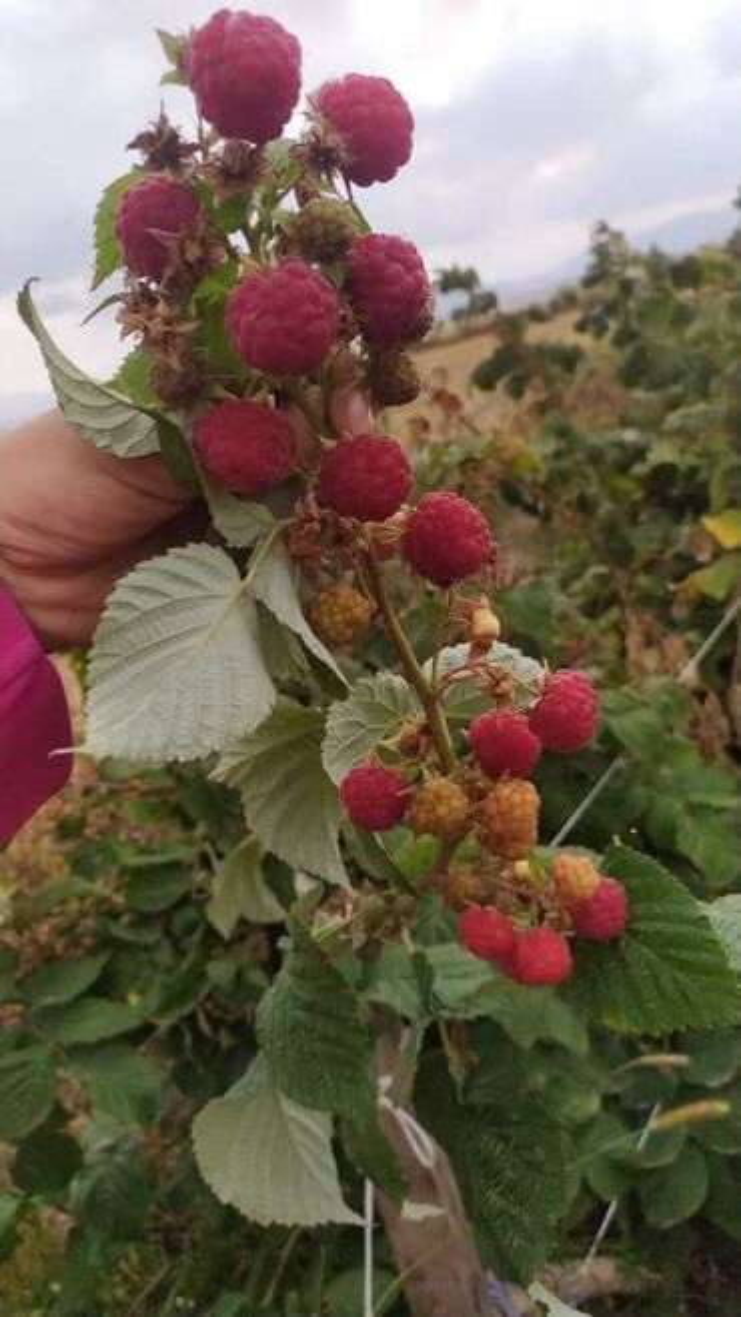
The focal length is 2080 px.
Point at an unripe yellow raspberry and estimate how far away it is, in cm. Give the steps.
Pixel: (509, 819)
Endpoints: (505, 859), (515, 777)
Size in pixels = sqrt((515 - 505)**2 + (859 - 777)**2) = 83 px
Real size ~ 1.6 cm
Distance = focal length * real size / size in pixels = 2080 * 1.6 / 83 = 40.1 cm
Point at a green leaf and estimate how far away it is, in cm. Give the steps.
Pixel: (501, 1173)
Endpoints: (437, 1069), (541, 1263)
Size in pixels = sqrt((541 - 437)**2 + (1263 - 1069)**2) = 220 px
Real size ~ 5.4 cm
Distance = focal length * real size / size in pixels = 2080 * 5.4 / 220 = 51.1 cm
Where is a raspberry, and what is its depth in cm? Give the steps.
Pixel: (245, 75)
Endpoints: (225, 11), (263, 145)
Size in pixels = sqrt((263 - 225)**2 + (145 - 11)**2) = 139 px
Real size ~ 2.5 cm
Distance = focal length * real size / size in pixels = 2080 * 2.5 / 139 = 37.4 cm
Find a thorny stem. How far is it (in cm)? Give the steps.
Pixel: (411, 665)
Endpoints: (369, 549), (453, 767)
Size in pixels = sqrt((453 - 369)**2 + (767 - 549)**2) = 234 px
Real size ~ 4.7 cm
Distance = focal length * real size / size in pixels = 2080 * 4.7 / 234 = 41.8 cm
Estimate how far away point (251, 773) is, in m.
0.448
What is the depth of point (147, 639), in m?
0.384
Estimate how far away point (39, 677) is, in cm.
49.9
